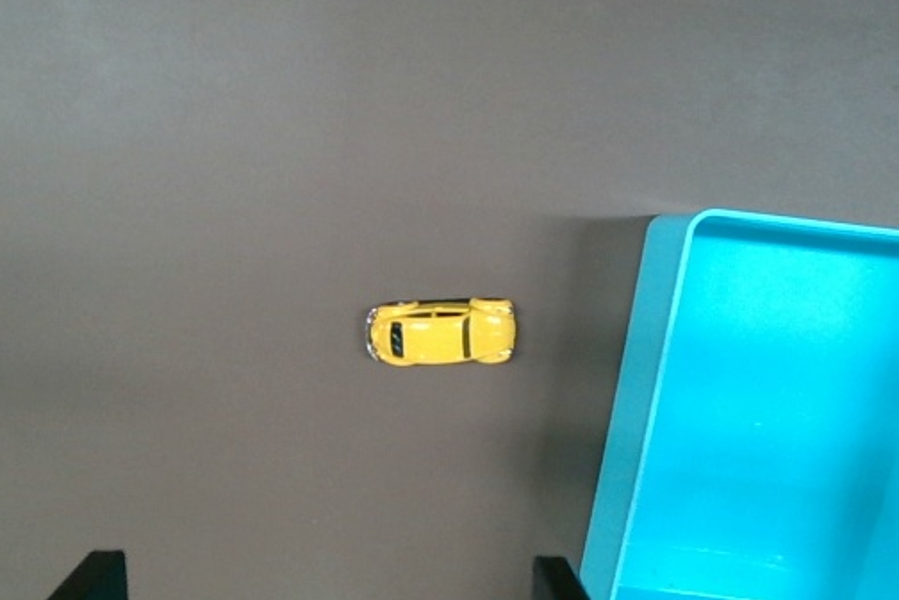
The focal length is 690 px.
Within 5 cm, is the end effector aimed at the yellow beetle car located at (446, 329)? no
